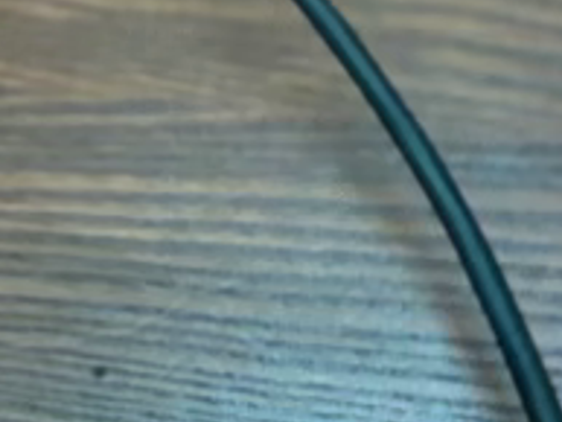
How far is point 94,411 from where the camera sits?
0.153 metres

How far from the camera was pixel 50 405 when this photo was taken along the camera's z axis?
6.04 inches

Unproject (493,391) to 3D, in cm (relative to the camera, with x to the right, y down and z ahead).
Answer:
(3.0, 2.6, 15.2)

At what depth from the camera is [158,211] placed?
0.167 meters

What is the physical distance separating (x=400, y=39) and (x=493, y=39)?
1.6 centimetres

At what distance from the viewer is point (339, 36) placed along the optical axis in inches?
6.20

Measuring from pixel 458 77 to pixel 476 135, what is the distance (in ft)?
0.040

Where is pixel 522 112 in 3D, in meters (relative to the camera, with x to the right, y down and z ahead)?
(0.041, -0.018, 0.172)

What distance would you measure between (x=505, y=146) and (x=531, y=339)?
0.119ft

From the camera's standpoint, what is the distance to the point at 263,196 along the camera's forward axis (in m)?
0.168

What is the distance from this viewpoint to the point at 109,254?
164 millimetres

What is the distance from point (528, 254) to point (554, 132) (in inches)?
0.92

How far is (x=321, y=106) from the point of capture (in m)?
0.175

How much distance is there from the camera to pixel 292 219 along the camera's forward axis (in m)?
0.166

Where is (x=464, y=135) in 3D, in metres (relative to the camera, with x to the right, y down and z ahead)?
(0.031, -0.014, 0.171)

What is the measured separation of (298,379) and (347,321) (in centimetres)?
1.2

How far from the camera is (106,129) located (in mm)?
175

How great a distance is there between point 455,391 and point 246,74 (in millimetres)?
67
